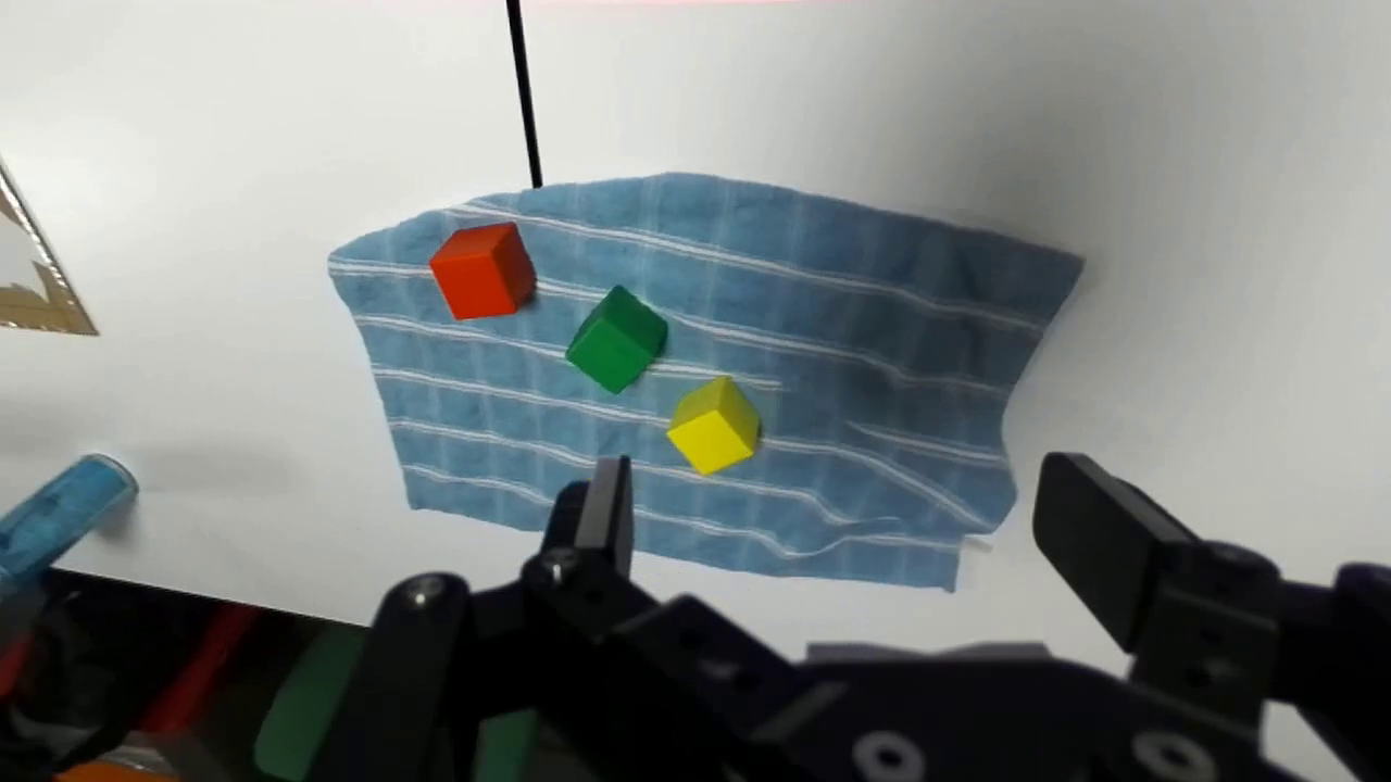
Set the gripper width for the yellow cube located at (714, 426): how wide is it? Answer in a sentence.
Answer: Side to side, the width of the yellow cube located at (714, 426) is about 2.6 inches.
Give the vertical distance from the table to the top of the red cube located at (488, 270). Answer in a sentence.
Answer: Measured up from the table, the highest point of the red cube located at (488, 270) is at 2.2 inches.
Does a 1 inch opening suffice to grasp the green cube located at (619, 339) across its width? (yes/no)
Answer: No
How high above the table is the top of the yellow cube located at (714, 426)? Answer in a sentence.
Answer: The top of the yellow cube located at (714, 426) is 2.1 inches above the table.
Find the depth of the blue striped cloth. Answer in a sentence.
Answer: Seen from the camera, the blue striped cloth lies at a depth of 21.4 inches.
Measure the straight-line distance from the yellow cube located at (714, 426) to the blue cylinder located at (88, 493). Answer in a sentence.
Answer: The vector from the yellow cube located at (714, 426) to the blue cylinder located at (88, 493) has a length of 28.5 inches.
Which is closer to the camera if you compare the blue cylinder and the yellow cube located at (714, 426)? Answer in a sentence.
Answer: Weighing the blue cylinder against the yellow cube located at (714, 426) for camera distance, the nearer is the yellow cube.
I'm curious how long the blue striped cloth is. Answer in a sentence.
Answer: Tip to tip, the blue striped cloth measures about 21.0 inches.
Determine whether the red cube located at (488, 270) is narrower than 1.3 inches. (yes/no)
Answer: No
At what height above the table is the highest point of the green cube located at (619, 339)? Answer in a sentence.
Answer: Measured up from the table, the highest point of the green cube located at (619, 339) is at 2.1 inches.
